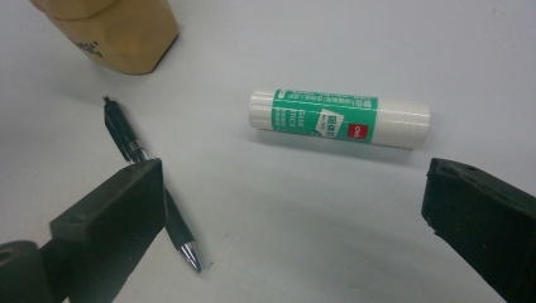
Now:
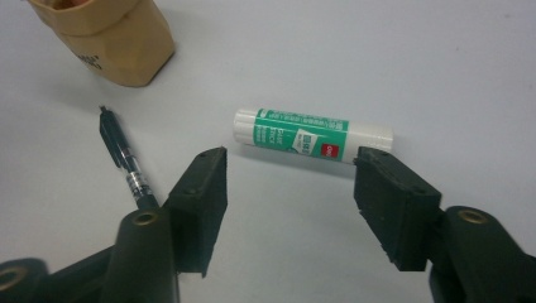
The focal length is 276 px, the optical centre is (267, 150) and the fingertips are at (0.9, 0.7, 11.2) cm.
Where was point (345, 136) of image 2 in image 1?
[376, 115]
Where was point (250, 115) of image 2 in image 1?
[267, 97]
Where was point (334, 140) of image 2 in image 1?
[362, 120]
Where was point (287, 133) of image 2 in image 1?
[309, 114]
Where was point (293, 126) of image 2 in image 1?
[316, 107]
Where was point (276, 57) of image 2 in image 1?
[288, 33]
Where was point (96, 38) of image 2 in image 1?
[93, 21]
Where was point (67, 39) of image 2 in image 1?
[62, 24]
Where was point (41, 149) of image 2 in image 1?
[45, 146]
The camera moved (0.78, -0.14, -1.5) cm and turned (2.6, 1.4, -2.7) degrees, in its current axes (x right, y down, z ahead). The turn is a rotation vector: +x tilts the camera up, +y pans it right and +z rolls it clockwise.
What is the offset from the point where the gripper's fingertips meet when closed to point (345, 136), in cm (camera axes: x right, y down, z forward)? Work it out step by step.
Same point in image 1: (376, 115)
Lens distortion: small
Corrected for the turn = (376, 115) rotated by (-2.6, -1.4, 2.7) degrees = (369, 133)
Shift in x = 369 - 345 = 24 px
Pixels from centre = 369 - 267 = 102 px
Depth = (focal length × move right - pixels from centre × move ahead) / shift = (276 × 0.78 - 102 × (-1.5)) / 24 = (215.28 - (-153)) / 24 = 368.28 / 24 = 15.3 cm
Right of the camera = (x - centre x) × depth / focal length = (345 - 267) × 15.3 / 276 = 4.3 cm
Down from the camera = (y - centre y) × depth / focal length = (136 - 150) × 15.3 / 276 = -0.8 cm
From the fingertips = (right, down, depth) - fingertips = (4.3, -0.8, 15.3) - (0.9, 0.7, 11.2) = (3.4, -1.5, 4.1) cm
If I closed now, would that point be between the fingertips? no
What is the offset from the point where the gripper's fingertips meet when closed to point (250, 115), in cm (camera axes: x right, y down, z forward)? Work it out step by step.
Same point in image 1: (267, 97)
Lens distortion: small
Corrected for the turn = (267, 97) rotated by (-2.6, -1.4, 2.7) degrees = (262, 110)
Shift in x = 262 - 250 = 12 px
Pixels from centre = 262 - 267 = -5 px
Depth = (focal length × move right - pixels from centre × move ahead) / shift = (276 × 0.78 - (-5) × (-1.5)) / 12 = (215.28 - 7.5) / 12 = 207.78 / 12 = 17.3 cm
Right of the camera = (x - centre x) × depth / focal length = (250 - 267) × 17.3 / 276 = -1.1 cm
Down from the camera = (y - centre y) × depth / focal length = (115 - 150) × 17.3 / 276 = -2.2 cm
From the fingertips = (right, down, depth) - fingertips = (-1.1, -2.2, 17.3) - (0.9, 0.7, 11.2) = (-2.0, -2.9, 6.1) cm
If I closed now, would that point be between the fingertips? no
